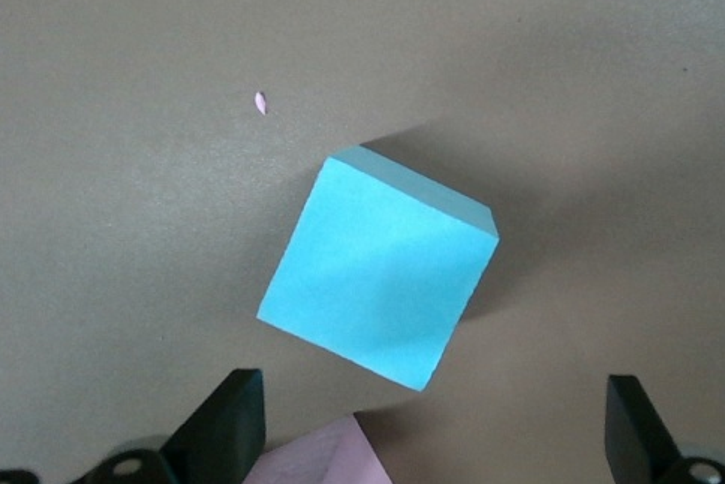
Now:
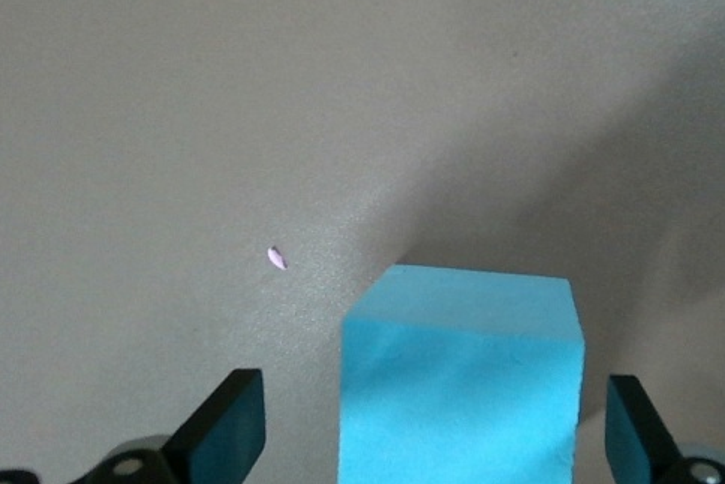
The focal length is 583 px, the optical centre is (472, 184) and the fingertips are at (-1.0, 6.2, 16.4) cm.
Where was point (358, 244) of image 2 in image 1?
[335, 118]
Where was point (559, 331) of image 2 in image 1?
[482, 226]
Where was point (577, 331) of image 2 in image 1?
[494, 231]
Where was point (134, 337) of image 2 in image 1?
[102, 122]
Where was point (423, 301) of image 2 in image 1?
[384, 172]
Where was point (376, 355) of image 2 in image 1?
[341, 193]
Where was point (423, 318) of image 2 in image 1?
[386, 180]
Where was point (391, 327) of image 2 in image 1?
[363, 176]
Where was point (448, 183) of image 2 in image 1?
[428, 98]
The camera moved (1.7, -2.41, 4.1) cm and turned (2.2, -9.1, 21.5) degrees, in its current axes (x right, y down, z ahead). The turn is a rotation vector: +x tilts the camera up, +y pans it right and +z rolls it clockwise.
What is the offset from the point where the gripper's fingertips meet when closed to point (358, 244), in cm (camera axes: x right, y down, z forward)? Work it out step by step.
In image 1: (335, 118)
Lens distortion: small
Without the rotation = (335, 118) rotated by (-2.2, 9.1, -21.5) degrees = (418, 178)
Disparity in y = 178 − 244 = -66 px
Pixels from centre = 178 − 184 = -6 px
Depth = (focal length × move down − pixels from centre × move ahead) / disparity = (583 × (-2.41) − (-6) × 4.1) / (-66) = (-1405.03 − (-24.6)) / (-66) = -1380.43 / (-66) = 20.9 cm
Right of the camera = (x − centre x) × depth / focal length = (358 − 472) × 20.9 / 583 = -4.1 cm
Down from the camera = (y − centre y) × depth / focal length = (244 − 184) × 20.9 / 583 = 2.2 cm
Offset = (right, down, depth) − fingertips = (-4.1, 2.2, 20.9) − (-1.0, 6.2, 16.4) = (-3.1, -4.0, 4.5) cm
Between the fingers? no
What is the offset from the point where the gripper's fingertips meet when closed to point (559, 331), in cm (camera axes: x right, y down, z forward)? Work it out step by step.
In image 1: (482, 226)
Lens distortion: small
Without the rotation = (482, 226) rotated by (-2.2, 9.1, -21.5) degrees = (593, 225)
Disparity in y = 225 − 331 = -106 px
Pixels from centre = 225 − 184 = 41 px
Depth = (focal length × move down − pixels from centre × move ahead) / disparity = (583 × (-2.41) − 41 × 4.1) / (-106) = (-1405.03 − 168.1) / (-106) = -1573.13 / (-106) = 14.8 cm
Right of the camera = (x − centre x) × depth / focal length = (559 − 472) × 14.8 / 583 = 2.2 cm
Down from the camera = (y − centre y) × depth / focal length = (331 − 184) × 14.8 / 583 = 3.7 cm
Offset = (right, down, depth) − fingertips = (2.2, 3.7, 14.8) − (-1.0, 6.2, 16.4) = (3.2, -2.5, -1.6) cm
Between the fingers? no
